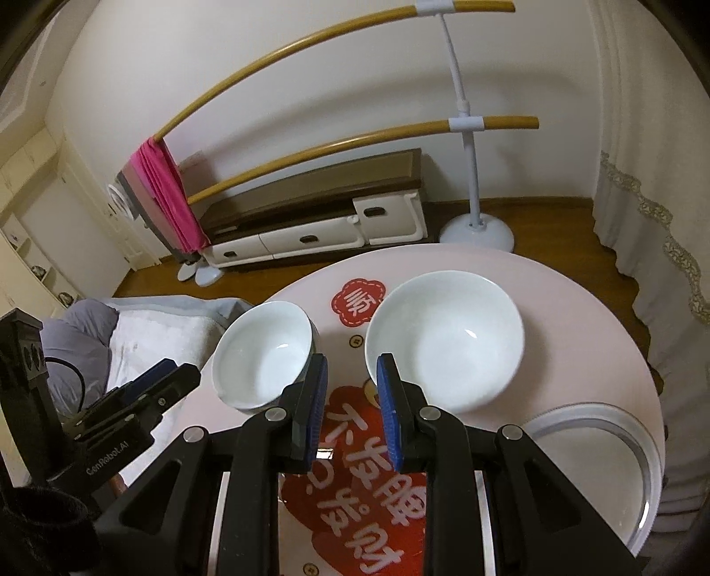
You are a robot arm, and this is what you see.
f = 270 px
Is the camera more than 10 cm away from the red printed decal @ [355, 478]? True or false? true
What's the z-distance of pixel [306, 116] from the camera in cm? Round it. Answer in a sentence. The depth at pixel [306, 116] is 122 cm.
From this vantage point, how far off is pixel [208, 152] in cm? Round it. Answer in a sentence. From the lens, pixel [208, 152] is about 146 cm away.
Give me the depth of pixel [137, 153]. Use cm. Round it. Answer in a sentence. The camera is separated from pixel [137, 153] by 115 cm.
Which one's further back, pixel [151, 254] or pixel [196, 116]? Answer in a sentence. From the camera's viewpoint, the farther of pixel [151, 254] and pixel [196, 116] is pixel [151, 254].
For this photo, is pixel [226, 414] or pixel [183, 497] closer to the camera? Answer in a sentence. Between pixel [226, 414] and pixel [183, 497], the one more in the foreground is pixel [183, 497].
Could you tell me how far apart pixel [137, 153] and the red printed decal @ [355, 478] really are in cm? Round it. Answer in a sentence. Pixel [137, 153] and the red printed decal @ [355, 478] are 192 cm apart.
Measure how far pixel [183, 497] and pixel [208, 152] are from each other. Use cm. Round it. Answer in a sentence. distance from pixel [183, 497] to pixel [208, 152] is roughly 193 cm
